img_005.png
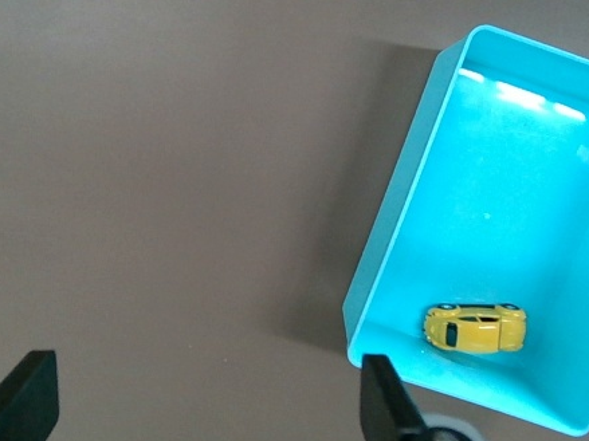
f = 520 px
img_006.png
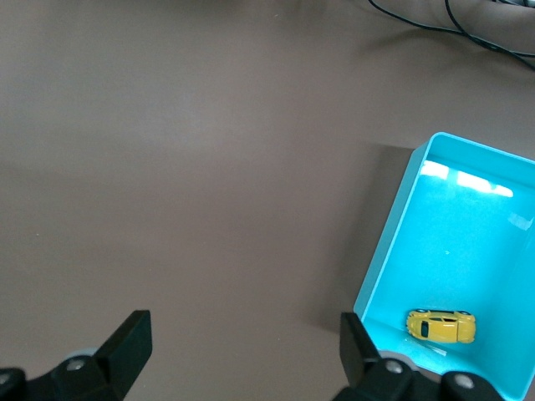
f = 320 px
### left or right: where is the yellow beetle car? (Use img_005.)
right

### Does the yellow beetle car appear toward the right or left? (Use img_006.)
right

